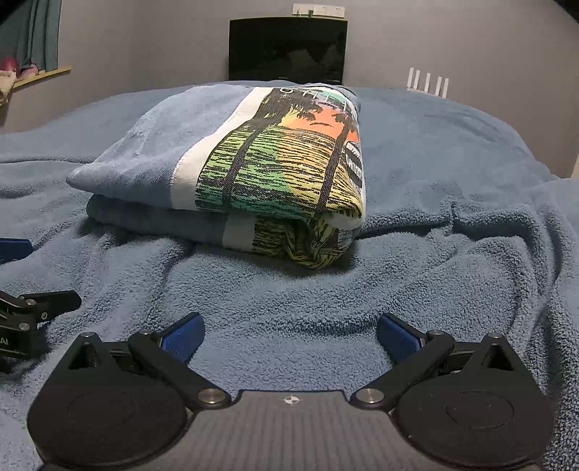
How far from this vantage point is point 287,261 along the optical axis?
170 millimetres

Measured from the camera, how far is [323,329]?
0.138 metres

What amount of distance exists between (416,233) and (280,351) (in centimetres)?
13.6

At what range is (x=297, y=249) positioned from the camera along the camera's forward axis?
167 millimetres

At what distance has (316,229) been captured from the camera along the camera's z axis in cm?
15.8

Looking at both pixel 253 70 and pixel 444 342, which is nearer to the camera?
pixel 444 342

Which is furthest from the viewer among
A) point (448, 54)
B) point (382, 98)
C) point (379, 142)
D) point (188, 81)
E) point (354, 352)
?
point (188, 81)

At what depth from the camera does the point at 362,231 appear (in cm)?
18.6

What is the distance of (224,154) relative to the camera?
0.522ft

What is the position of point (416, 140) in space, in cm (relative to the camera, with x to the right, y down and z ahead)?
(18.8, -16.8, 34.5)

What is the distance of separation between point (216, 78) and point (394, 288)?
6.562 feet

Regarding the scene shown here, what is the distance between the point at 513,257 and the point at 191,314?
0.209 meters

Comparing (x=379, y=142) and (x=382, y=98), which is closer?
(x=379, y=142)

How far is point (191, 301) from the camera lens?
14.2 cm

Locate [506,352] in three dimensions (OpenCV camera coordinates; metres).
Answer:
(0.073, 0.033, 0.065)

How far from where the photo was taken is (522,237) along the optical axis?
6.18 inches

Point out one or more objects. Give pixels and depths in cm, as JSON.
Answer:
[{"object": "white router", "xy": [428, 82], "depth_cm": 129.4}, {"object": "dark screen", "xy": [285, 49], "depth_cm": 131.8}]

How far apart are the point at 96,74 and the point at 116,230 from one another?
7.792ft
